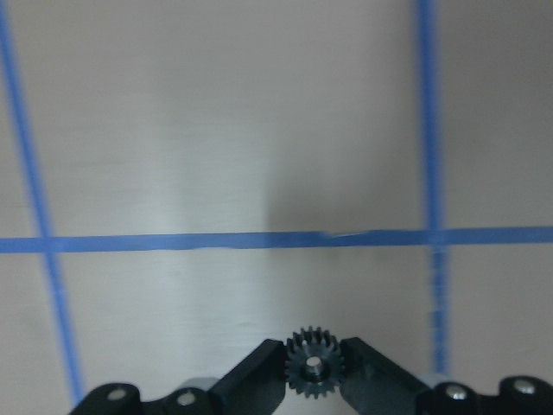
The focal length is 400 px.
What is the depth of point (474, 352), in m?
0.248
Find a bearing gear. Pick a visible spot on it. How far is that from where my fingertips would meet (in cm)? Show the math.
Where the fingertips would meet: pixel (309, 352), depth ≈ 16.0 cm
Bearing gear: pixel (314, 371), depth ≈ 13.4 cm
Ahead = object depth - fingertip depth = 13.4 - 16.0 = -2.6 cm
Right of the fingertips ≈ -0.1 cm
Down from the fingertips ≈ -0.3 cm
Distance = √(ahead² + right² + down²) = √((-2.6)² + (-0.1)² + (-0.3)²) = 2.6 cm
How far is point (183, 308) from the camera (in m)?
0.256
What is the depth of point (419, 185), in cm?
23.2
